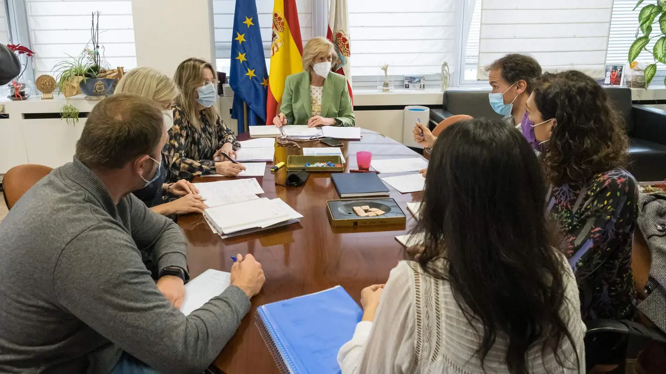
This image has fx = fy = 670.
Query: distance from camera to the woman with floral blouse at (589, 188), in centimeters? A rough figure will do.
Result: Its depth is about 192 centimeters.
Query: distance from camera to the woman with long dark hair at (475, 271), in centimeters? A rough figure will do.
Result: Its depth is about 132 centimeters.
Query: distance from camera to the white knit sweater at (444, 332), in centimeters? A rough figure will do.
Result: Its depth is about 133 centimeters.
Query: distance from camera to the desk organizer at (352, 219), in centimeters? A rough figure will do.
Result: Its depth is about 224 centimeters.
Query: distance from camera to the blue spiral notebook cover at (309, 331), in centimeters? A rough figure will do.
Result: Its depth is about 161 centimeters.
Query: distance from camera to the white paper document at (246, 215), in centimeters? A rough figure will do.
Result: Its depth is about 228 centimeters.
